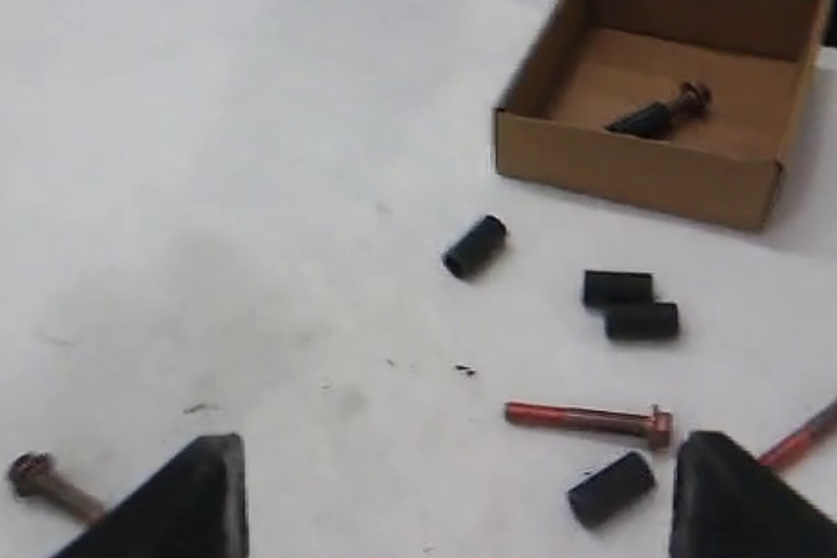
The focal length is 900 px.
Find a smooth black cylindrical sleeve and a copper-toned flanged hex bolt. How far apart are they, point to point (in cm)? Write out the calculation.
Smooth black cylindrical sleeve: at (627, 480), depth ≈ 37.0 cm
Copper-toned flanged hex bolt: at (656, 428), depth ≈ 38.9 cm
Gap in the image plane ≈ 2.4 cm
Depth gap = 38.9 - 37.0 = 1.9 cm
Total distance = sqrt(gap in the image plane^2 + depth gap^2) = sqrt(2.4^2 + 1.9^2) = 3.1 cm
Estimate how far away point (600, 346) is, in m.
0.430
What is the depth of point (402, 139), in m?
0.527
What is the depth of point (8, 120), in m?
0.551
